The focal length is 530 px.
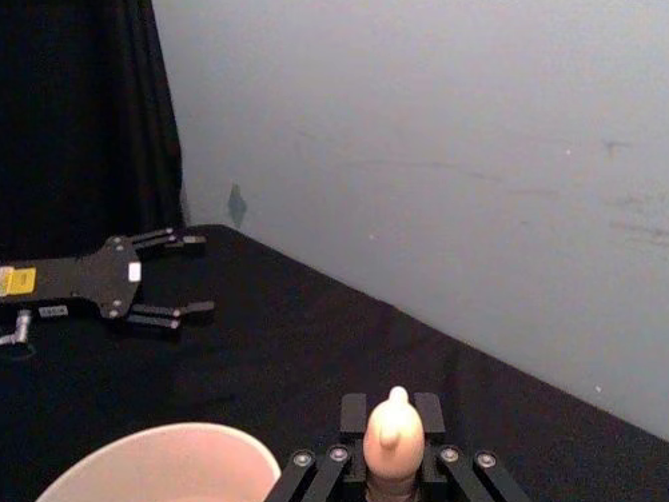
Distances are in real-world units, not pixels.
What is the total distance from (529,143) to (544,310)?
0.149 metres

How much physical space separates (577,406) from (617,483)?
0.079 meters

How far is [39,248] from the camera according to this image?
0.960 metres

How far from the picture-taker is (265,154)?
0.773 metres

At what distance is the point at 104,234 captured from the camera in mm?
1022

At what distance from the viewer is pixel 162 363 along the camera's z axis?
544 mm

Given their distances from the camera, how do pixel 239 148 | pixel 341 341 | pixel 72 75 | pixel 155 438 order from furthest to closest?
1. pixel 72 75
2. pixel 239 148
3. pixel 341 341
4. pixel 155 438

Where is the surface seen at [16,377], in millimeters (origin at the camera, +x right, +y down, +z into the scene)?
(-319, 127, 545)

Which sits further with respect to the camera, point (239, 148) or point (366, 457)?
point (239, 148)

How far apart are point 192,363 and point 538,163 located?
1.248 ft

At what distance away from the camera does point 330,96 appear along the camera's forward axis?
0.619m

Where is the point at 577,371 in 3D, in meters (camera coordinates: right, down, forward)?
(0.213, 0.106, 0.448)

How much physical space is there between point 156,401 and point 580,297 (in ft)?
1.266

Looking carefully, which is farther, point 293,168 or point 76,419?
point 293,168

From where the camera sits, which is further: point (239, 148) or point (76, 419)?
point (239, 148)

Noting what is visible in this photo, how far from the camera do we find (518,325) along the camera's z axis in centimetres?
48.6

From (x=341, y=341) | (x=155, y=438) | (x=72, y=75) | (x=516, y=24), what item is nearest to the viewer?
(x=155, y=438)

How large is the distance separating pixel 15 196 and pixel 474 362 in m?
0.818

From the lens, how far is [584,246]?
0.413 m

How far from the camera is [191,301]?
671mm

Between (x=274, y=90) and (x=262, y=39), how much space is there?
0.220 ft

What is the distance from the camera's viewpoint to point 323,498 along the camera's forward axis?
120mm

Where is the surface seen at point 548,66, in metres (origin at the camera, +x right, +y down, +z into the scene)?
(0.166, -0.144, 0.395)
